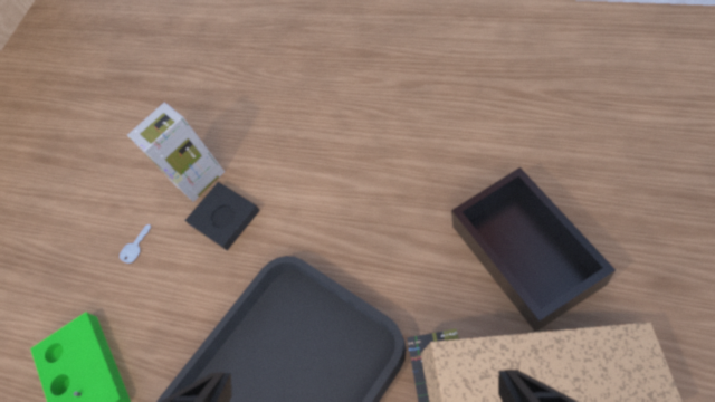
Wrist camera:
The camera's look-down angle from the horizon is 60 deg.
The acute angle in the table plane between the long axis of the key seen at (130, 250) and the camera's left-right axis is 62 deg.
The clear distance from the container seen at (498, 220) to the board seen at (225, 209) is 21.6 cm.
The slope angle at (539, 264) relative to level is 0 deg.
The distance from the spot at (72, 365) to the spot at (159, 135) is 24.9 cm.
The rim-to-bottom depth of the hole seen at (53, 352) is 1.0 cm.
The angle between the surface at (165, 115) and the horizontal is 0 deg.
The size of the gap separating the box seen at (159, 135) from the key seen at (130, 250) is 5.2 cm.
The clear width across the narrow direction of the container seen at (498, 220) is 6.8 cm.
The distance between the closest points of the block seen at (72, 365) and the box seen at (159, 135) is 16.1 cm.
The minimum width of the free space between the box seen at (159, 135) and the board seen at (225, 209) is 1.3 cm.
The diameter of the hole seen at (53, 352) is 2.1 cm.
